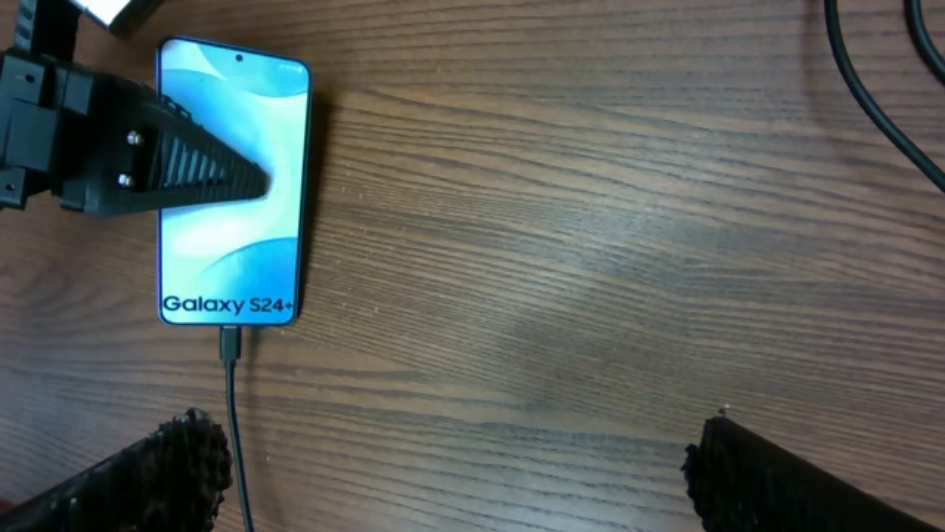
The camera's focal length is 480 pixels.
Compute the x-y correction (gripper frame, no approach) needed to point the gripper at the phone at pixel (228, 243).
13.8 cm to the left, 3.1 cm down

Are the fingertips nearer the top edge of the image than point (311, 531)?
yes

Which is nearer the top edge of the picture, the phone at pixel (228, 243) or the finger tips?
the phone at pixel (228, 243)

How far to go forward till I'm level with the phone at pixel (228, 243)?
17.9 cm

